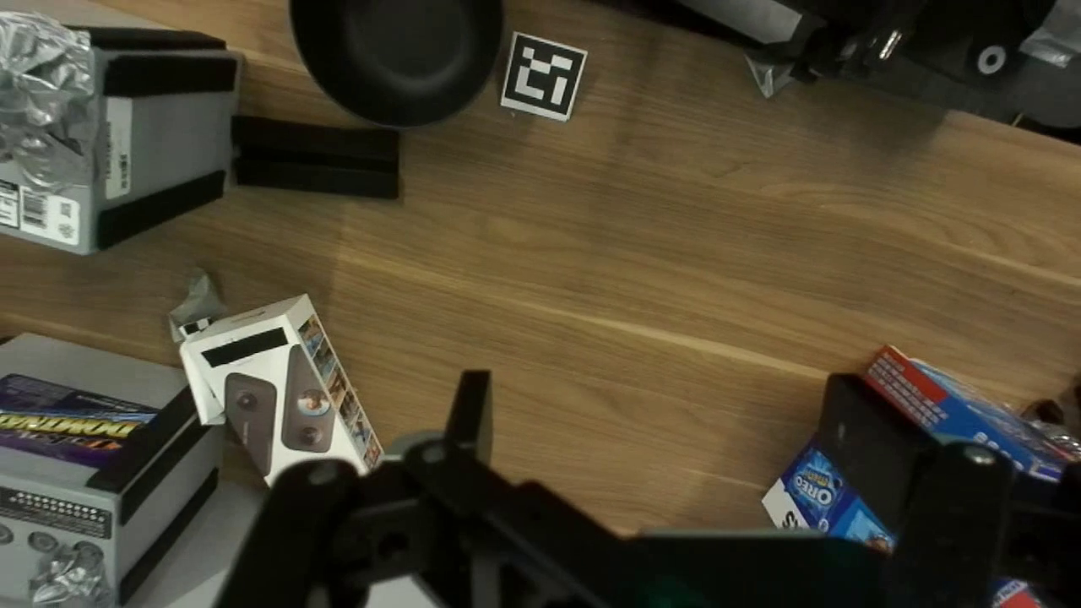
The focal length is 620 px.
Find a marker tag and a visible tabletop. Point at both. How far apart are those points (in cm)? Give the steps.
Marker tag: at (545, 75), depth ≈ 56.3 cm
Visible tabletop: at (642, 236), depth ≈ 62.9 cm
Difference across the image ≈ 17.0 cm
Depth difference = 62.9 - 56.3 = 6.6 cm
Distance = √(difference across the image² + depth difference²) = √(17.0² + 6.6²) = 18.2 cm
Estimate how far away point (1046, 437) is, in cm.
59.4
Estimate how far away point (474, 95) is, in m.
0.529
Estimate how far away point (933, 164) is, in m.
0.594
